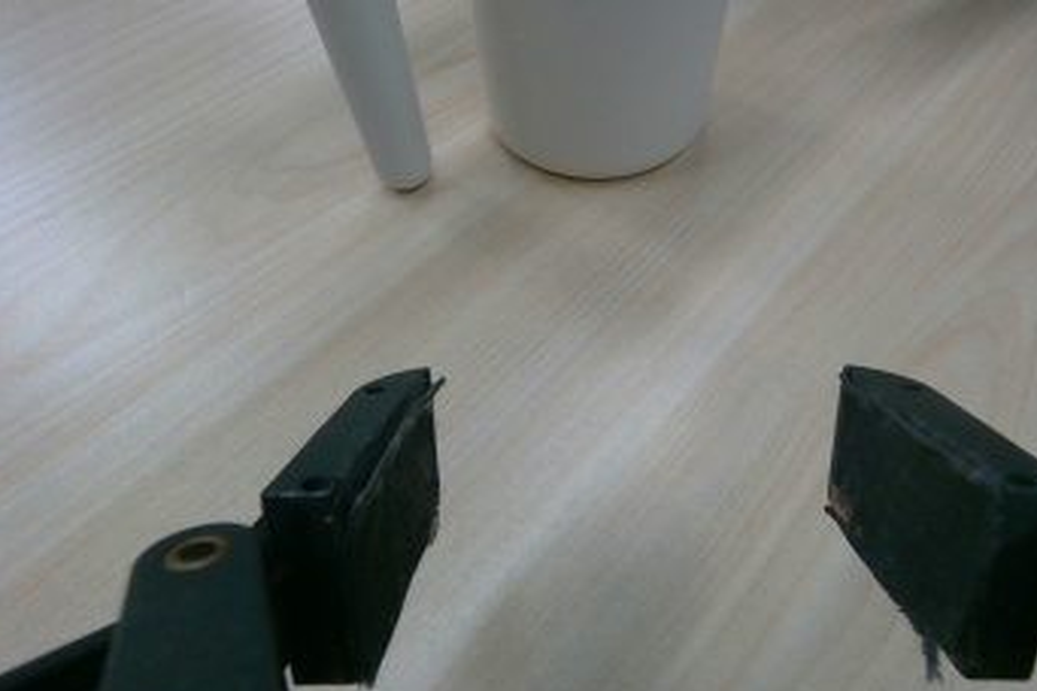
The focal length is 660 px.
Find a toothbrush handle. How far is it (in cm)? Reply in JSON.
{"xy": [374, 92], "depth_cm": 17.0}
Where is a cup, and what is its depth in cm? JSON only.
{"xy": [598, 74], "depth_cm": 17.1}
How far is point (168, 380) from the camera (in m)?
0.162
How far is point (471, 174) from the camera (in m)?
0.205
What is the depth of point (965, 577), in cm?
6.9
